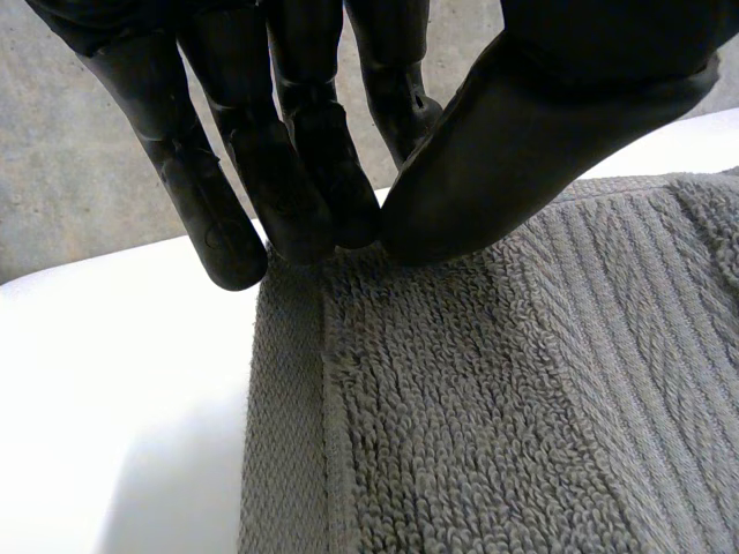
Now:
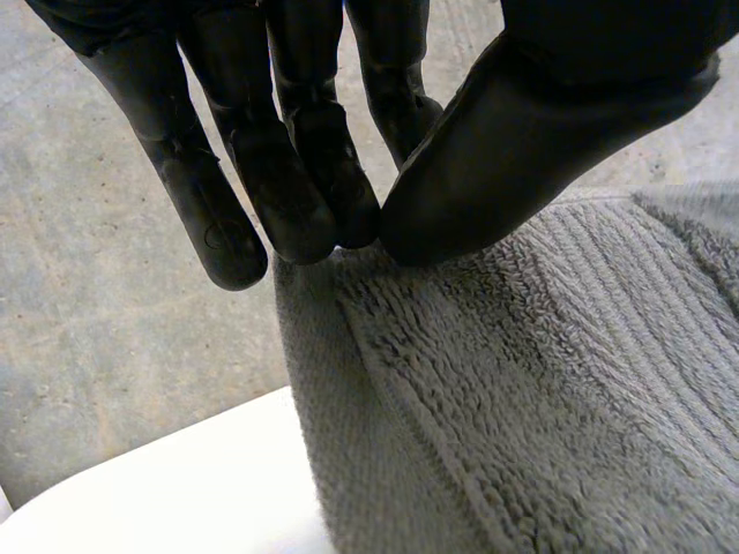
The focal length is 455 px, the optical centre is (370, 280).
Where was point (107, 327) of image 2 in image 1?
[73, 155]
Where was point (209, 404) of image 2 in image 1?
[157, 232]
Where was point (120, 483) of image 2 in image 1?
[85, 275]
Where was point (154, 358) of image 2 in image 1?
[112, 187]
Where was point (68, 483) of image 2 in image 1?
[40, 273]
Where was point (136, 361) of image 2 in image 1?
[97, 188]
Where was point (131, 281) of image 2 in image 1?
[95, 119]
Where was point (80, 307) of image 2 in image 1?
[49, 134]
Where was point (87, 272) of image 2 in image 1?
[55, 105]
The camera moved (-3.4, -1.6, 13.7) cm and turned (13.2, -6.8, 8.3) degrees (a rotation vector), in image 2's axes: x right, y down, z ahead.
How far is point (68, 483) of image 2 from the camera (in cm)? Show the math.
Same point in image 1: (40, 273)
Lens distortion: small
With the camera's turn undone = (40, 273) rotated by (-13.2, 6.8, -8.3) degrees = (117, 418)
Disparity in y = 418 - 483 = -65 px
Pixels from centre = 418 - 280 = 138 px
Depth = (focal length * move down - pixels from centre * move ahead) / disparity = (455 * (-1.6) - 138 * 13.7) / (-65) = (-728 - 1890.6) / (-65) = -2618.6 / (-65) = 40.3 cm
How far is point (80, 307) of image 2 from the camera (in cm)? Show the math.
Same point in image 1: (49, 134)
Lens distortion: small
With the camera's turn undone = (49, 134) rotated by (-13.2, 6.8, -8.3) degrees = (124, 288)
Disparity in x = 124 - 80 = 44 px
Pixels from centre = 124 - 370 = -246 px
Depth = (focal length * move right - pixels from centre * move ahead) / disparity = (455 * (-3.4) - (-246) * 13.7) / 44 = (-1547 - (-3370.2)) / 44 = 1823.2 / 44 = 41.4 cm
